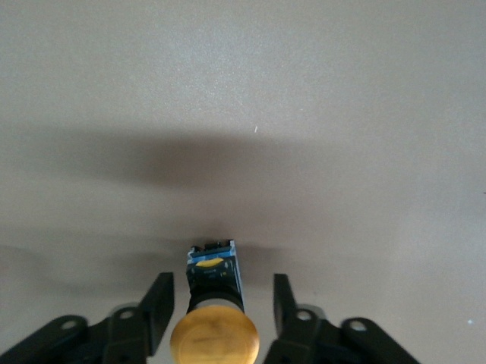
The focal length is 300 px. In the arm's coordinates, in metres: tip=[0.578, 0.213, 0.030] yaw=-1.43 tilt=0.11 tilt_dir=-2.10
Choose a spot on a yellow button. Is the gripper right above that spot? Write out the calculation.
Yellow button: at (216, 334)
Spot straight below the gripper: (225, 290)
Offset right in the image ≈ -0.005 m
Offset up in the image ≈ 0.006 m, after correcting for the viewing angle (in raw pixels, the point is below the landing spot)
Image right, in the arm's axes = (cos(yaw), sin(yaw)) = (cos(-1.43), sin(-1.43)) = (0.140, -0.990)
Image up, in the arm's axes = (-sin(yaw), cos(yaw)) = (0.990, 0.140)
Move = offset right × image right + offset up × image up = -0.005 × (0.140, -0.990) + 0.006 × (0.990, 0.140) = (0.005, 0.006) m
New position = tip + move = (0.578, 0.213) + (0.005, 0.006) = (0.583, 0.219) m
Length of the move = √(0.005² + 0.006²) = 0.008 m
Lined up (within 0.02 m)? 0.008 < 0.02, so yes
